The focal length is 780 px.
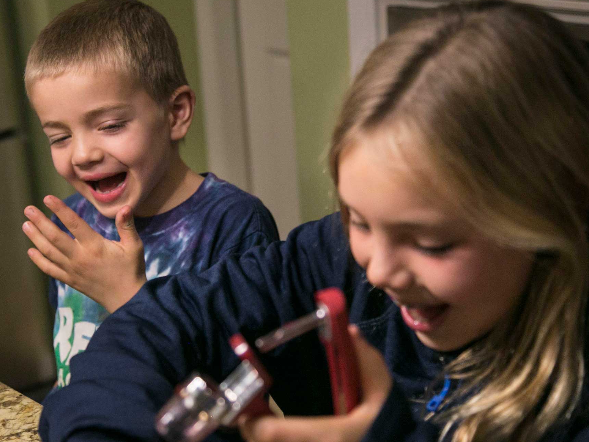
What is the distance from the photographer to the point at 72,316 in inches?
47.0

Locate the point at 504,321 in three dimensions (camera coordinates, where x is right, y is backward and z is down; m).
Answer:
(0.20, -0.72, 0.09)

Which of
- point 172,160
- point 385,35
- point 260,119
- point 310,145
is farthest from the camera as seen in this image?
point 260,119

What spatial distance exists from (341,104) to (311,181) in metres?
1.40

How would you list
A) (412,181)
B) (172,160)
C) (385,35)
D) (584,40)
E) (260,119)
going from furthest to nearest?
1. (260,119)
2. (385,35)
3. (584,40)
4. (172,160)
5. (412,181)

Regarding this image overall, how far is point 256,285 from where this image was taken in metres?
0.85

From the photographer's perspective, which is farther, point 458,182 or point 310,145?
point 310,145

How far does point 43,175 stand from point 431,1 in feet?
4.27

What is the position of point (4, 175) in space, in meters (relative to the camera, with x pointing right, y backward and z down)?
(-0.84, -2.26, -0.13)

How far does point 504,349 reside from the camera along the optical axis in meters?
0.72

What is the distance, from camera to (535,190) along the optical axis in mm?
626

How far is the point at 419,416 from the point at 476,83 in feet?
1.11

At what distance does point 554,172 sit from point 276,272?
0.34m

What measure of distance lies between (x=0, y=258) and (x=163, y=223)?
1297mm

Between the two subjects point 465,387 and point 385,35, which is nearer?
point 465,387

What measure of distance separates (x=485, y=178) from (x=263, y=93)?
2040 mm

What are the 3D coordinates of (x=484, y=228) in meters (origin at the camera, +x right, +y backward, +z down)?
(0.15, -0.61, 0.01)

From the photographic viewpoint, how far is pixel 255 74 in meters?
2.61

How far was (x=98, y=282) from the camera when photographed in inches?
38.0

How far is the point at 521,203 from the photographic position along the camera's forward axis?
624mm

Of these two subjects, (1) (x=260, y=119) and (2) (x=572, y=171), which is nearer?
(2) (x=572, y=171)

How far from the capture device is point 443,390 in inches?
29.8

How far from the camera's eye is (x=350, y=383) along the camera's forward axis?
0.51m
